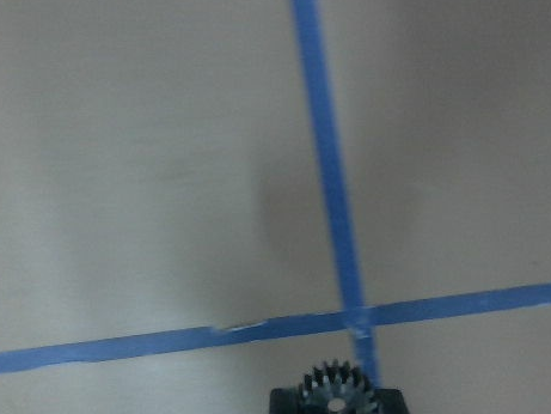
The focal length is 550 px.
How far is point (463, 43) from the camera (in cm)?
21.8
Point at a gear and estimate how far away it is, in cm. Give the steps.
Pixel: (338, 405)
Opposite edges: (299, 406), (377, 406)
Size in pixels = 377 - 299 = 78 px
True size: about 2.0 cm
Distance = focal length * true size / size in pixels = 550 * 2.0 / 78 = 14.1 cm
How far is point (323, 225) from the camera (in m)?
0.235
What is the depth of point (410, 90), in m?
0.222
